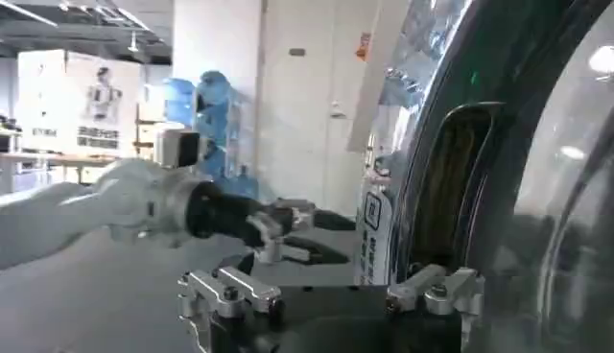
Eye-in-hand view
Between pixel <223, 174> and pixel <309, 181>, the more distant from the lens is pixel <309, 181>.
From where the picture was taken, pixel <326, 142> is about 3.1 m away.
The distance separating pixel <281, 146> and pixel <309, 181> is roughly 0.4 m.
